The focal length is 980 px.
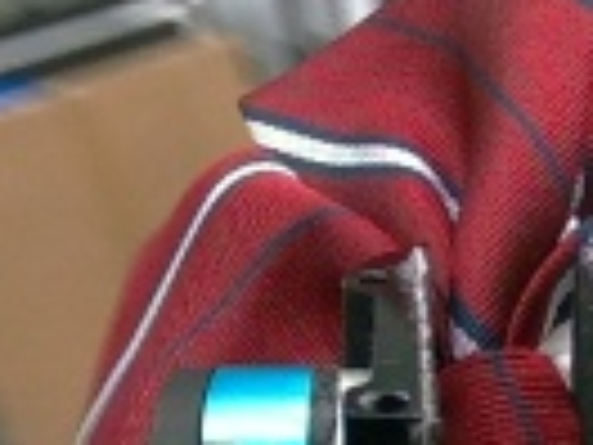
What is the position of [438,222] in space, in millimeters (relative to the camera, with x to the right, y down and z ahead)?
(16, 0, 106)

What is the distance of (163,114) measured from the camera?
6.862ft

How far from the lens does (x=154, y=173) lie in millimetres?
2098

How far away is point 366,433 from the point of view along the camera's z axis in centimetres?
7.3

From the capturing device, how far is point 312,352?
0.107 m

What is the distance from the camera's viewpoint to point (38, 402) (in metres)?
2.052

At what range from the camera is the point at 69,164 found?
6.637 feet

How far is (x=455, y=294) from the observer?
0.102 meters

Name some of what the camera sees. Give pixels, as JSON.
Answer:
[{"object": "tie", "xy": [442, 164]}]

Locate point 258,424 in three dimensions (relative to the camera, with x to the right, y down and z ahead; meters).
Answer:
(-0.003, 0.016, 0.077)

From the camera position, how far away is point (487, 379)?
0.098 metres
